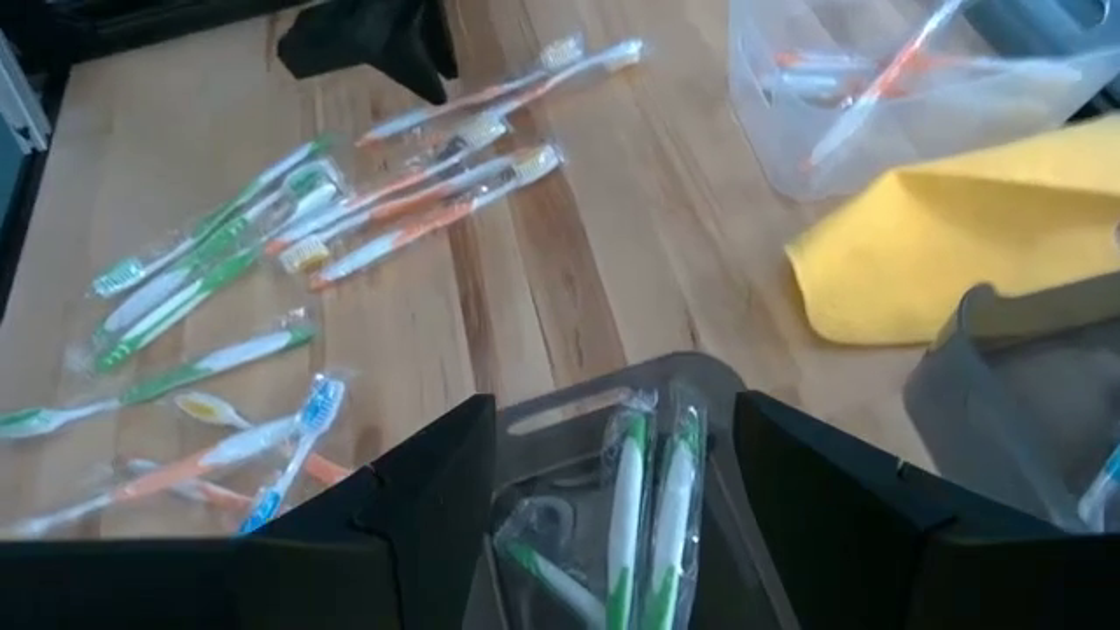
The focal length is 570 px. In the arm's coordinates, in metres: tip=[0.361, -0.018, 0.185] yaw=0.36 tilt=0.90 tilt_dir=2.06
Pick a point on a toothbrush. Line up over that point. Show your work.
Toothbrush: pixel (328, 387)
Where the gripper would land: (651, 531)
Gap right in the picture ≈ -0.170 m
Gap up in the picture ≈ 0.082 m
Picture right, in the arm's axes = (cos(yaw), sin(yaw)) = (cos(0.36), sin(0.36)) = (0.936, 0.352)
Picture up, in the arm's axes = (-sin(yaw), cos(yaw)) = (-0.352, 0.936)
Move = gap right * picture right + gap up * picture up = -0.170 * (0.936, 0.352) + 0.082 * (-0.352, 0.936) = (-0.188, 0.017) m
Goal = tip + move = (0.361, -0.018) + (-0.188, 0.017) = (0.173, -0.001) m
Distance to move = sqrt((-0.188)^2 + 0.017^2) = 0.189 m
Lined up before the move (within 0.02 m)? 0.189 >= 0.02, so no
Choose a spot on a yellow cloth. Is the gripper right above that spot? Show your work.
Yellow cloth: pixel (998, 216)
Where the gripper would land: (651, 531)
Gap right in the picture ≈ 0.204 m
Gap up in the picture ≈ 0.171 m
Picture right, in the arm's axes = (cos(yaw), sin(yaw)) = (cos(0.36), sin(0.36)) = (0.936, 0.352)
Picture up, in the arm's axes = (-sin(yaw), cos(yaw)) = (-0.352, 0.936)
Move = gap right * picture right + gap up * picture up = 0.204 * (0.936, 0.352) + 0.171 * (-0.352, 0.936) = (0.131, 0.232) m
Goal = tip + move = (0.361, -0.018) + (0.131, 0.232) = (0.492, 0.214) m
Distance to move = sqrt(0.131^2 + 0.232^2) = 0.266 m
Lined up (within 0.02 m)? 0.266 >= 0.02, so no
